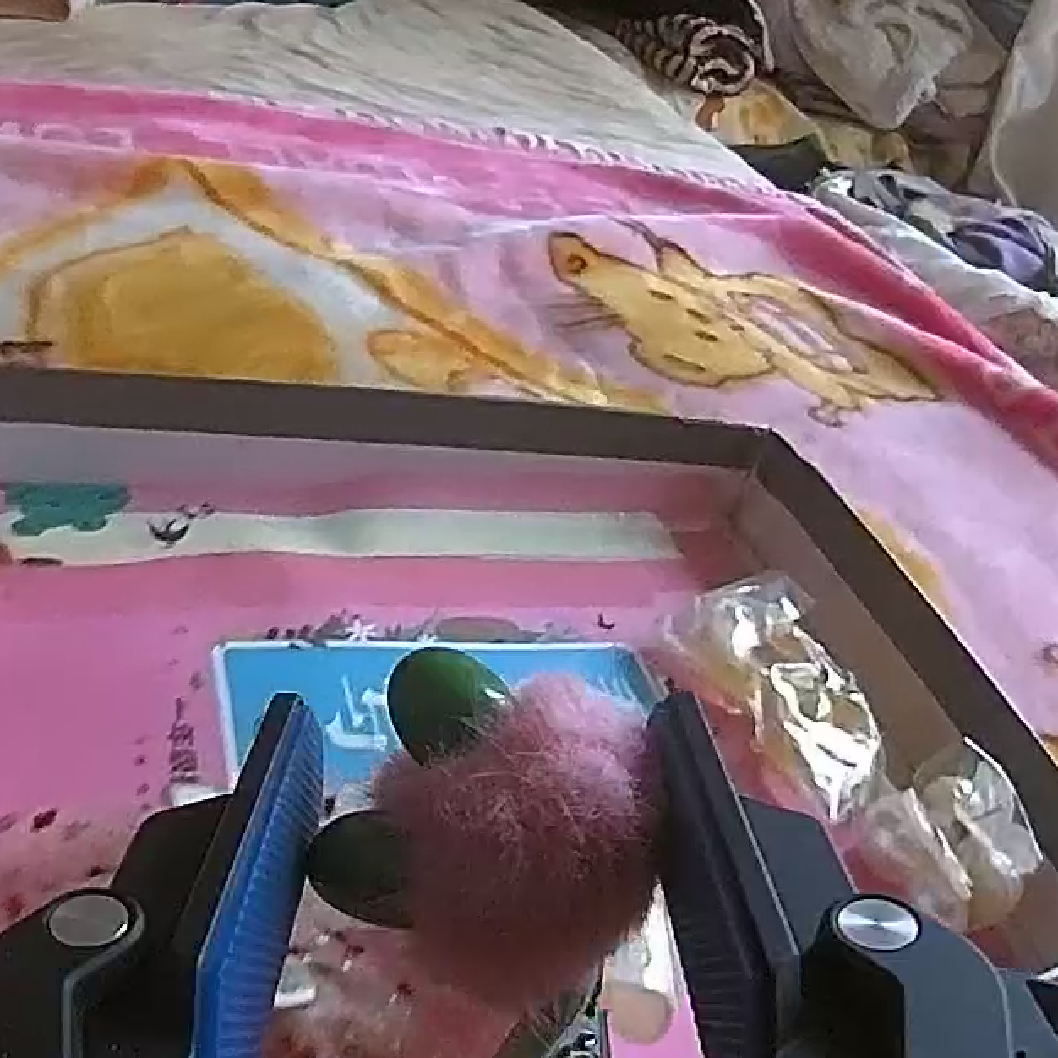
closer: the box near <305, 448> or the fluffy pink pom-pom near <529, 837> = The fluffy pink pom-pom
grip width for the fluffy pink pom-pom near <529, 837> = 1.0 inches
